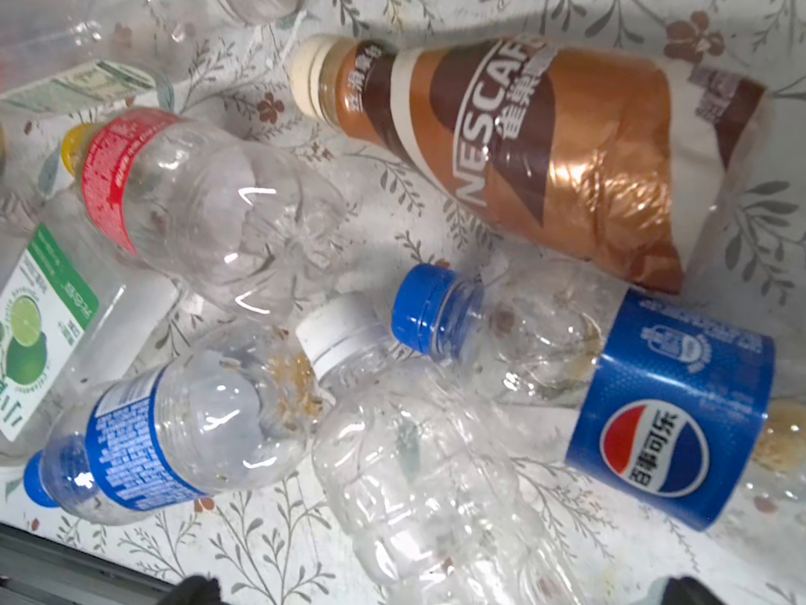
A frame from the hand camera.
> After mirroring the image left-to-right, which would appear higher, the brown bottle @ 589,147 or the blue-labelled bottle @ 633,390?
The brown bottle
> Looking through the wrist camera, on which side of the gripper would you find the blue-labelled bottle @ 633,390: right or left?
Right
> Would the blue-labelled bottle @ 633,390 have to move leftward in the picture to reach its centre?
Yes
